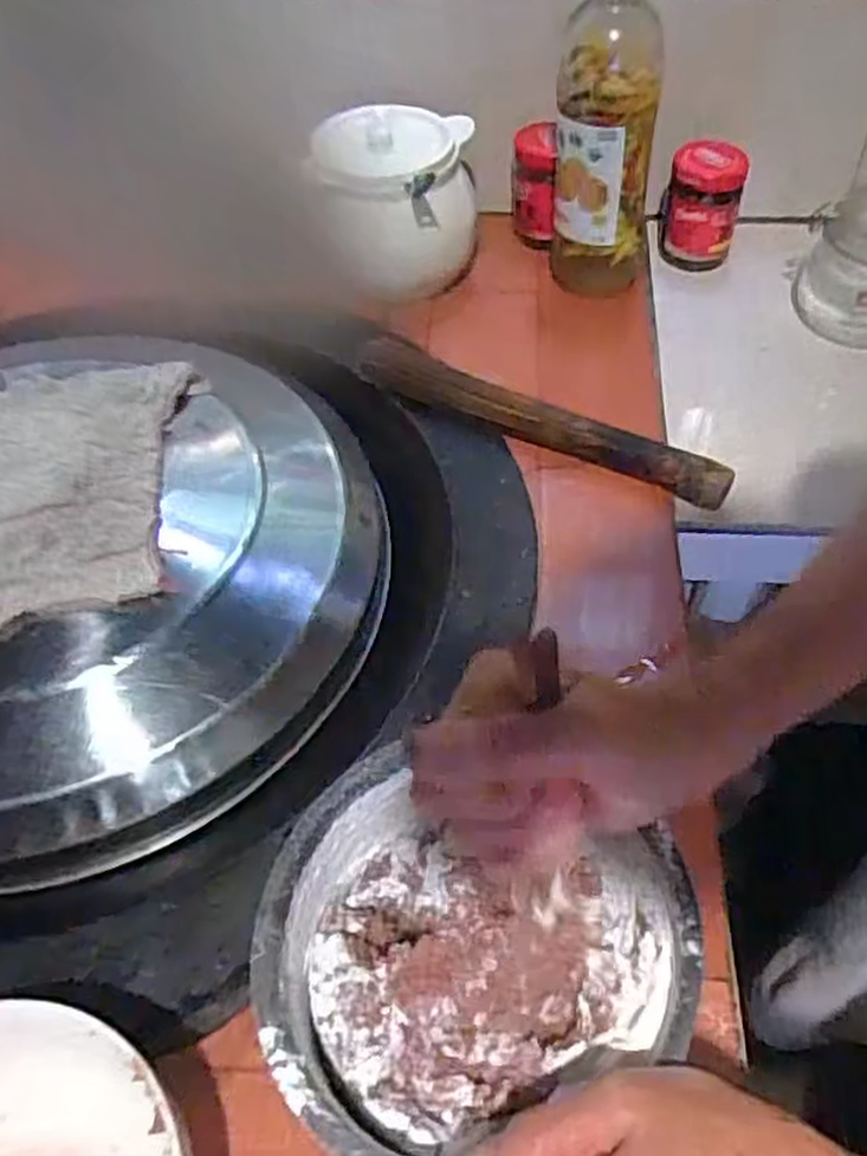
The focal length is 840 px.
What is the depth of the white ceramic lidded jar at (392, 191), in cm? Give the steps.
Edges: (392, 104), (392, 302)
True size: about 17.5 cm
Size in the image = 302 - 104 = 198 px
Distance from the camera = focal length * true size / size in the image = 840 * 17.5 / 198 = 74.2 cm
